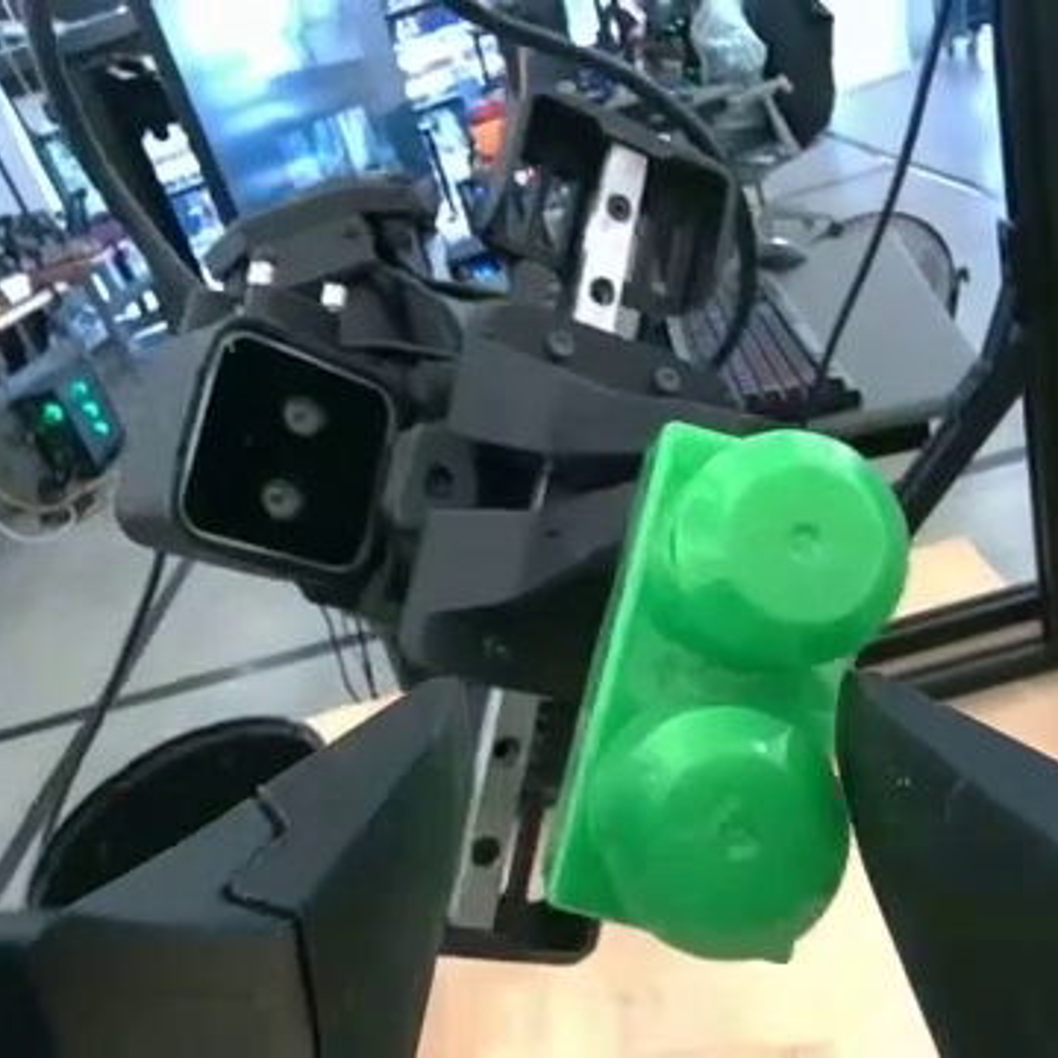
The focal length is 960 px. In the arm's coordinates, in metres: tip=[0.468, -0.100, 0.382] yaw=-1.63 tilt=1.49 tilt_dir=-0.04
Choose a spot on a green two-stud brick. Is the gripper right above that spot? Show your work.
Green two-stud brick: pixel (730, 692)
Where the gripper would land: (648, 704)
Error right in the picture ~ 0.010 m
Error up in the picture ~ 0.001 m
Picture right, in the arm's axes = (cos(yaw), sin(yaw)) = (cos(-1.63), sin(-1.63)) = (-0.059, -0.998)
Picture up, in the arm's axes = (-sin(yaw), cos(yaw)) = (0.998, -0.059)
Move = error right * picture right + error up * picture up = 0.010 * (-0.059, -0.998) + 0.001 * (0.998, -0.059) = (0.000, -0.010) m
Goal = tip + move = (0.468, -0.100) + (0.000, -0.010) = (0.468, -0.110) m
Distance to move = sqrt(0.000**2 + (-0.010)**2) = 0.010 m
Lined up (within 0.02 m)? 0.010 < 0.02, so yes
